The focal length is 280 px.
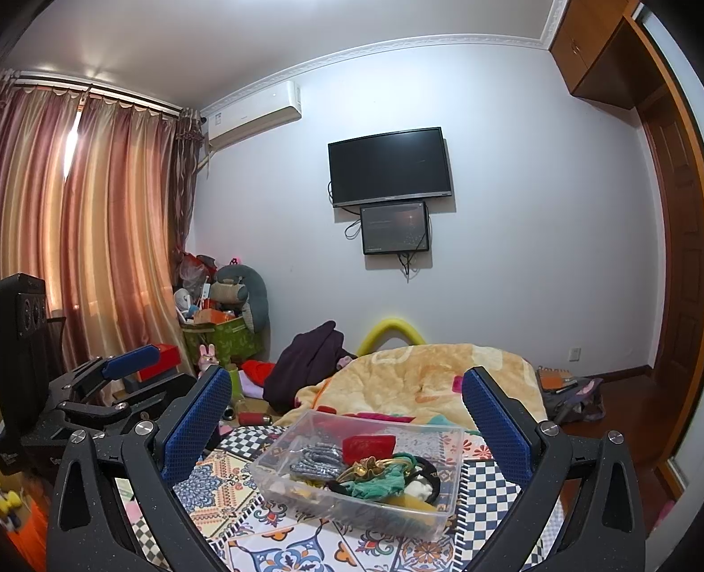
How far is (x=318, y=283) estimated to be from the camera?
72.70 inches

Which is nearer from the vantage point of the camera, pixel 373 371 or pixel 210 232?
pixel 373 371

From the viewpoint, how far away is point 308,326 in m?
1.910

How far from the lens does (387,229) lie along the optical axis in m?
1.589

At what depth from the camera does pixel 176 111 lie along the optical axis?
5.612 feet

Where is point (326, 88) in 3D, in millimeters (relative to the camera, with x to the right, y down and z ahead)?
(-177, -1453, 1647)

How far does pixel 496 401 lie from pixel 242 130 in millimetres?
2320

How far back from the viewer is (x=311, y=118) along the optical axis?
1.712m

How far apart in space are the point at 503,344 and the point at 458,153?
1.209 metres

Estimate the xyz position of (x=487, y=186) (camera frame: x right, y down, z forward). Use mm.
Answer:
(814, -601, 1441)

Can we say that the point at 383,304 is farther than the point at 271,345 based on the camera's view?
No

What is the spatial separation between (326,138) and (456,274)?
4.057 ft

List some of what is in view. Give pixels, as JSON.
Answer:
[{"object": "black band", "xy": [424, 475]}]

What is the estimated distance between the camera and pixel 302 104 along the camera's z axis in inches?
67.59

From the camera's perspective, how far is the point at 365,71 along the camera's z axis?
1546 millimetres

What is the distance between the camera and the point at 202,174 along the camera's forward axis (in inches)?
81.38

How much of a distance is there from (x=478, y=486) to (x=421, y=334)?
1418 millimetres

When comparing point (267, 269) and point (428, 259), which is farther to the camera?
point (267, 269)
